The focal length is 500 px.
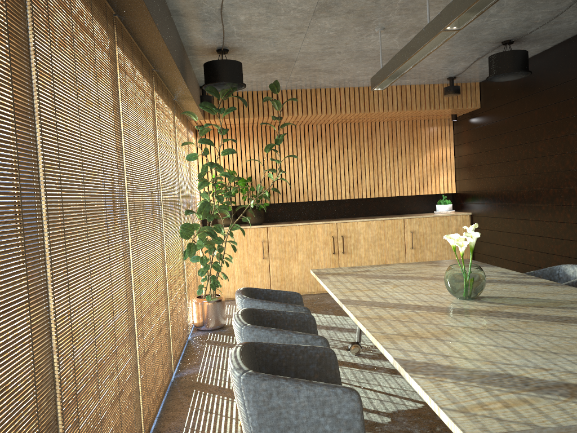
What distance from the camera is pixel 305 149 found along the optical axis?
941 cm

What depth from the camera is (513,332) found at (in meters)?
2.77

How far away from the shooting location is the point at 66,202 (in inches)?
90.6

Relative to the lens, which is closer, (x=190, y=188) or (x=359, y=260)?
(x=190, y=188)

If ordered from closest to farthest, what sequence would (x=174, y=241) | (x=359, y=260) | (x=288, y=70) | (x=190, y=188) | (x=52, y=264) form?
1. (x=52, y=264)
2. (x=174, y=241)
3. (x=288, y=70)
4. (x=190, y=188)
5. (x=359, y=260)

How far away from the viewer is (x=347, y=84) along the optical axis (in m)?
8.02

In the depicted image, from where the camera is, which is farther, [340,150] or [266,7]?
[340,150]

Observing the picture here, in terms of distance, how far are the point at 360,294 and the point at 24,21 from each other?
2.99m

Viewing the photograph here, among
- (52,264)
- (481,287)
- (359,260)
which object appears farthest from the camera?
(359,260)

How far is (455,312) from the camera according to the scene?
3290 mm

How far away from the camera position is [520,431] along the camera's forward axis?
1.67m

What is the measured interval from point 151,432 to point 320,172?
6.30 meters

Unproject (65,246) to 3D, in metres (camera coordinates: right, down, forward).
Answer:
(-1.00, 0.13, 2.24)

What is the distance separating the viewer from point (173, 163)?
5.97 m

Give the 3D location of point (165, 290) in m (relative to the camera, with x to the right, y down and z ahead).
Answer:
(-1.19, 0.72, 4.87)

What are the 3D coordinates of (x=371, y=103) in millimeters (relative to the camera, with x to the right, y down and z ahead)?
(1370, -1874, 8290)

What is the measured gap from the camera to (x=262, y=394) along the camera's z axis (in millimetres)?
2362

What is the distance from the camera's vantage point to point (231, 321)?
7.23 meters

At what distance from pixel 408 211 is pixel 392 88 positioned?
2.59 meters

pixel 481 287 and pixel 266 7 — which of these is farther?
pixel 266 7

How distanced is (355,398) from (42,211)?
1.61 metres

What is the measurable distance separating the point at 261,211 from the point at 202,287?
7.71 feet

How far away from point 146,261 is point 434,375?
257 centimetres
